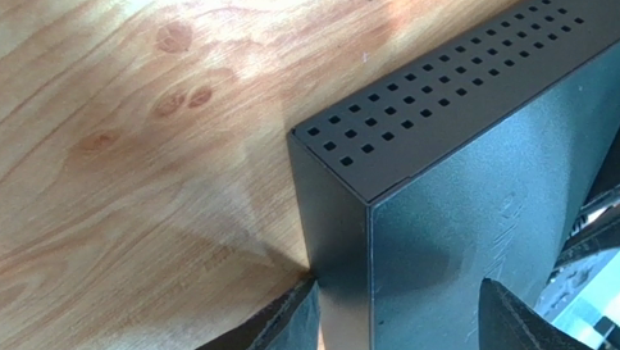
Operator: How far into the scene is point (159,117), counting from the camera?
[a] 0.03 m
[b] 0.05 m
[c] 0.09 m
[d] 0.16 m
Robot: c
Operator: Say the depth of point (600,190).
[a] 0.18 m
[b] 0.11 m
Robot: a
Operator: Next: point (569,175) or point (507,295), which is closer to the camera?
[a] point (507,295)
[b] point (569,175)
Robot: a
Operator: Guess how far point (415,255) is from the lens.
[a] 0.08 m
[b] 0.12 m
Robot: b
